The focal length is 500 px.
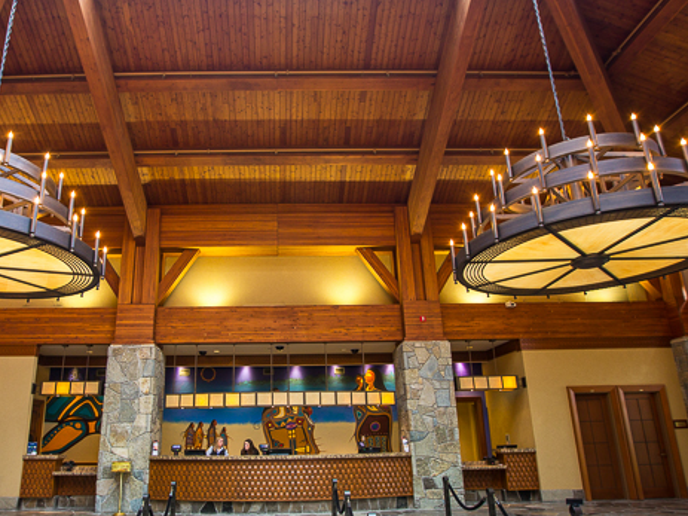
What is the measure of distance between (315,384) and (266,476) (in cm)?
340

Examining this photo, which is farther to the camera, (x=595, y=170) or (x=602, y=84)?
(x=602, y=84)

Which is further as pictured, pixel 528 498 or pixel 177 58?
pixel 528 498

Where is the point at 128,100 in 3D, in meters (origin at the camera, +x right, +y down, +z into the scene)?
(-4.84, -3.50, 10.73)

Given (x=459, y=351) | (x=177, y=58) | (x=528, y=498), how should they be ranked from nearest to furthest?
(x=177, y=58)
(x=528, y=498)
(x=459, y=351)

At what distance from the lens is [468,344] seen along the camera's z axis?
1444 cm

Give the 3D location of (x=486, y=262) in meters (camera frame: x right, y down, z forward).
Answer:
(2.02, 0.09, 7.63)

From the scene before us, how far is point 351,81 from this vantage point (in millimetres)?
10924

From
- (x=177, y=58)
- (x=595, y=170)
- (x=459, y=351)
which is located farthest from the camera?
(x=459, y=351)

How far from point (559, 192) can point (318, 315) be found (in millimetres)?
6799

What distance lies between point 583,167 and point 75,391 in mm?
11747

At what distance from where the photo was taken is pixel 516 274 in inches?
338

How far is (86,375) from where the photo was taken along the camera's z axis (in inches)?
525

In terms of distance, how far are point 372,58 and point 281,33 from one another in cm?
199

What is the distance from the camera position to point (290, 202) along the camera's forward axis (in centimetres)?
1363

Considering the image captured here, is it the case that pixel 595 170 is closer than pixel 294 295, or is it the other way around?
pixel 595 170

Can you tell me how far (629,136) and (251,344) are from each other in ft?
30.2

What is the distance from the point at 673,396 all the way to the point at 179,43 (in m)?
14.6

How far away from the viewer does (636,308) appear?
14.0 meters

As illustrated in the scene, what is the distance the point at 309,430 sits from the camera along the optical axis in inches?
541

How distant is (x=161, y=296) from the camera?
40.4 ft

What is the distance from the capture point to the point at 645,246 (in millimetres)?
7328

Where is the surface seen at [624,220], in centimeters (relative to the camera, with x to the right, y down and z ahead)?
(322, -41, 638)
